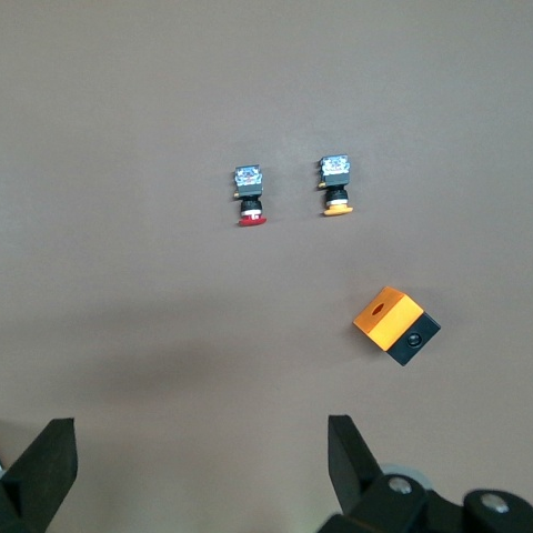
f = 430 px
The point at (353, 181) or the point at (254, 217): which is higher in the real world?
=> the point at (254, 217)
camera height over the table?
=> 0.613 m
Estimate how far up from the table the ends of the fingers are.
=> 0.458 m
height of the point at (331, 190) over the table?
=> 0.016 m
